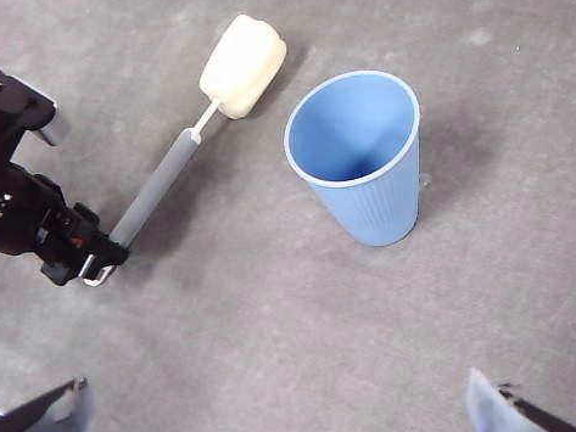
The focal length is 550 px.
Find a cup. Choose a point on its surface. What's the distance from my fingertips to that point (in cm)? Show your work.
Where the fingertips would meet: at (285, 392), depth ≈ 13.4 cm
Cup: at (351, 133), depth ≈ 38.1 cm
Forward = object depth - fingertip depth = 38.1 - 13.4 = 24.7 cm
Right of the fingertips ≈ 4.5 cm
Down from the fingertips ≈ -13.3 cm
Straight-line distance = sqrt(forward^2 + right^2 + down^2) = sqrt(24.7^2 + 4.5^2 + (-13.3)^2) = 28.4 cm
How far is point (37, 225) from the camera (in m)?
0.394
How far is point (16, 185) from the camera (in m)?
0.369
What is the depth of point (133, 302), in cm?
46.7
